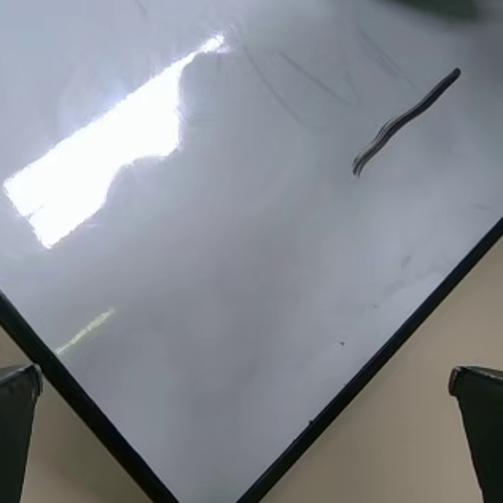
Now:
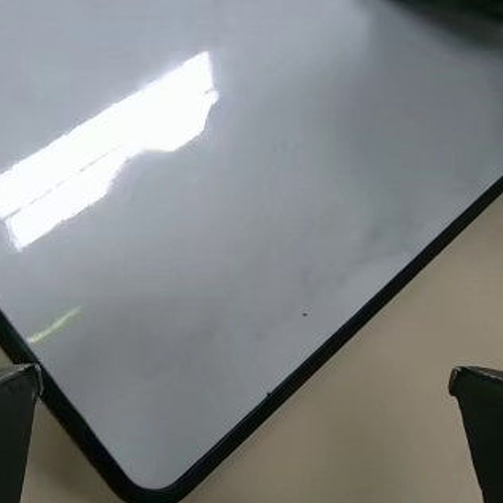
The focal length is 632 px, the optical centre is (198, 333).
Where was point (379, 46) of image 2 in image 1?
[404, 72]
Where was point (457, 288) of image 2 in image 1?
[487, 308]
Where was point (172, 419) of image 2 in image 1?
[222, 453]
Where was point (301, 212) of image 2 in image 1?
[334, 245]
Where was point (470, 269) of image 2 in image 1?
[499, 288]
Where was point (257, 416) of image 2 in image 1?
[300, 445]
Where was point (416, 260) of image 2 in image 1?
[446, 282]
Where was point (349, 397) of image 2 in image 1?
[387, 421]
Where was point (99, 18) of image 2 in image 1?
[135, 74]
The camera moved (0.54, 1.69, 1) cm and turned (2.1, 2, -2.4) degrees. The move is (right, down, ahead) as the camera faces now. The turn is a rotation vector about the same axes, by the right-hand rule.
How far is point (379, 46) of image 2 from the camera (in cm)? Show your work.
Match in image 1: (404, 72)
Lens distortion: small
Corrected for the turn = (404, 72) rotated by (-2.1, -2, 2.4) degrees = (387, 109)
Shift in y = 109 − 46 = 63 px
Pixels from centre = 109 − 333 = -224 px
Depth = (focal length × move down − pixels from centre × move ahead) / shift = (632 × 1.69 − (-224) × 1) / 63 = (1068.08 − (-224)) / 63 = 1292.08 / 63 = 20.5 cm
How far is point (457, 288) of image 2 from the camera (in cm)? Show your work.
Match in image 1: (487, 308)
Lens distortion: small
Corrected for the turn = (487, 308) rotated by (-2.1, -2, 2.4) degrees = (461, 343)
Shift in y = 343 − 288 = 55 px
Pixels from centre = 343 − 333 = 10 px
Depth = (focal length × move down − pixels from centre × move ahead) / shift = (632 × 1.69 − 10 × 1) / 55 = (1068.08 − 10) / 55 = 1058.08 / 55 = 19.2 cm
